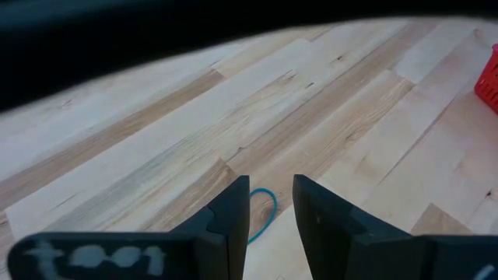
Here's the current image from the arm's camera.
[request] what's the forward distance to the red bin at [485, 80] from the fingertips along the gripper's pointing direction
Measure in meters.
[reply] 0.217 m.
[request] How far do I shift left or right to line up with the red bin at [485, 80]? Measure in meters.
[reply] Right 0.275 m.
